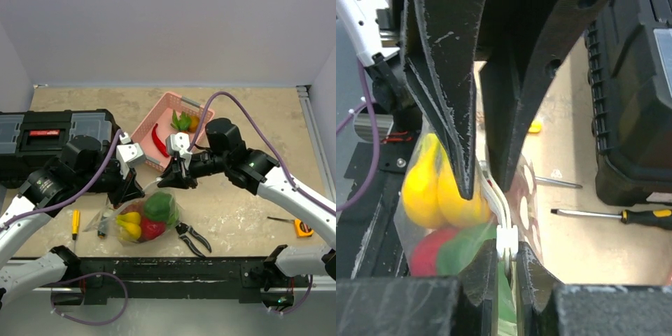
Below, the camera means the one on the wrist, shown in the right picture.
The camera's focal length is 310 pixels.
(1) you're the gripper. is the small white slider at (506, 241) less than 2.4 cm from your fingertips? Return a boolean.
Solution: True
